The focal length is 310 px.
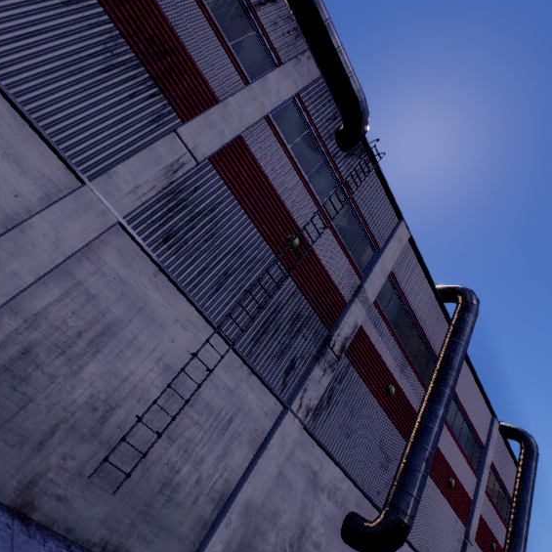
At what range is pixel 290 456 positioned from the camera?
9.79 meters

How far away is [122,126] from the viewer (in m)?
7.07

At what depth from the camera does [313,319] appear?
1073cm

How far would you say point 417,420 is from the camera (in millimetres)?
12491

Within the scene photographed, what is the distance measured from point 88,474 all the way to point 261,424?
4399 millimetres

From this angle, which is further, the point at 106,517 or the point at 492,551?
the point at 492,551

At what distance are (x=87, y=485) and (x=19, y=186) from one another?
19.8 feet

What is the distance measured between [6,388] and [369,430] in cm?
1170

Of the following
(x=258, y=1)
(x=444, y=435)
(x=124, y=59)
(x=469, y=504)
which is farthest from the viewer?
(x=469, y=504)

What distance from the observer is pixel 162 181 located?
7.39 meters

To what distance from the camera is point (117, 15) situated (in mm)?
7113

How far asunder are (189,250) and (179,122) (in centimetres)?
330

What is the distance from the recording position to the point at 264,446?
896cm

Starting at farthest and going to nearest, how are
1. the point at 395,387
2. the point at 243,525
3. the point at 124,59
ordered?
the point at 395,387, the point at 243,525, the point at 124,59

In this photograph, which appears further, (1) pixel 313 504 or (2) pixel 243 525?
(1) pixel 313 504

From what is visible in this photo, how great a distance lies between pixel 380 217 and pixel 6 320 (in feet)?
42.5

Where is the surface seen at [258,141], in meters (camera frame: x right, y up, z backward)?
(-0.54, 4.17, -9.59)

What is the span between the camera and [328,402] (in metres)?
11.0

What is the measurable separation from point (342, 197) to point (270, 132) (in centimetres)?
399

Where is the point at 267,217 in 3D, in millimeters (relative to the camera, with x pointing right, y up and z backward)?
(-273, 1823, -9664)

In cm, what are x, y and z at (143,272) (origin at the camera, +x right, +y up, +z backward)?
(-308, 10, -721)

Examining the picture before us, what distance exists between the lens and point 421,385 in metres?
15.3
